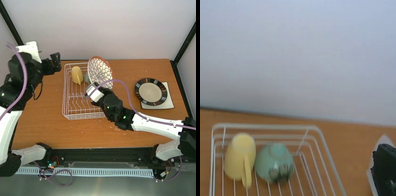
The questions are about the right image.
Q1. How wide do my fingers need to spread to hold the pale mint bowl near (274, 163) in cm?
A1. 10.7 cm

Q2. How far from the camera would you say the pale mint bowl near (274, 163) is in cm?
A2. 55.3 cm

